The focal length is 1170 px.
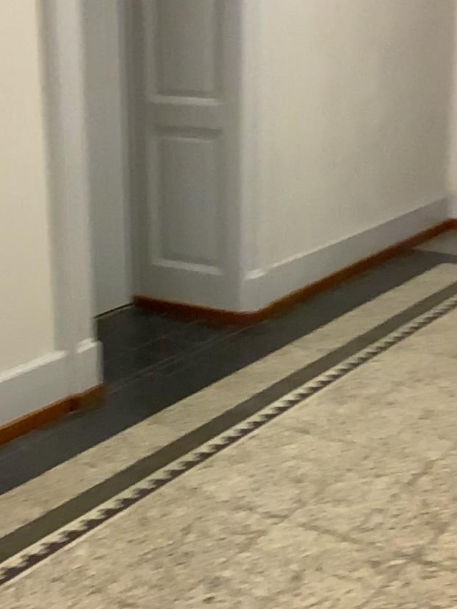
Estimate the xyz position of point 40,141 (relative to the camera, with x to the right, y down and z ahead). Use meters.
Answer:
(-0.63, -0.55, 3.92)

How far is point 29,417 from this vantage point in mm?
4000

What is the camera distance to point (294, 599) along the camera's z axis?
9.59ft

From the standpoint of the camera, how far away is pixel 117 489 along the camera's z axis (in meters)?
3.55

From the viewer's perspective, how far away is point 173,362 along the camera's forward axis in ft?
15.2

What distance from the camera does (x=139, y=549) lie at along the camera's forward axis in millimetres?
3181

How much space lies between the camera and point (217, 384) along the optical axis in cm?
440

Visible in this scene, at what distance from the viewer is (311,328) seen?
16.4 feet

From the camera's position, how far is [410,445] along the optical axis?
3.85 metres

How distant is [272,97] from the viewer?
496 centimetres
